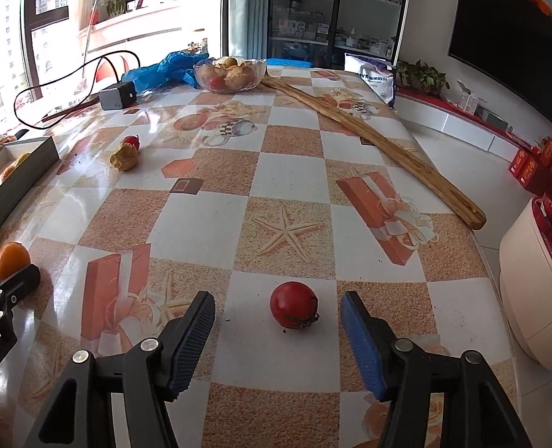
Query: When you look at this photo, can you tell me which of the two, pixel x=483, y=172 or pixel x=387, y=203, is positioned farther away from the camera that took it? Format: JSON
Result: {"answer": "pixel x=483, y=172"}
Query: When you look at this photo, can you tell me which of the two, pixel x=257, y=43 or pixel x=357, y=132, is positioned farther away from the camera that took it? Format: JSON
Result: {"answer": "pixel x=257, y=43"}
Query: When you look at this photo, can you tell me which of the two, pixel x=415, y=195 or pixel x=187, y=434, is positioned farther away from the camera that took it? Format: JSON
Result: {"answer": "pixel x=415, y=195"}
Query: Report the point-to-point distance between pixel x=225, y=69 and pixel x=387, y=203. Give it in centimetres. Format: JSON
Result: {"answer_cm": 30.9}
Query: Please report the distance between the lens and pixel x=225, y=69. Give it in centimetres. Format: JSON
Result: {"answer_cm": 32.7}
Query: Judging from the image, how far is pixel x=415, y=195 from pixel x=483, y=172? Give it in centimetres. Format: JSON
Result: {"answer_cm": 186.5}
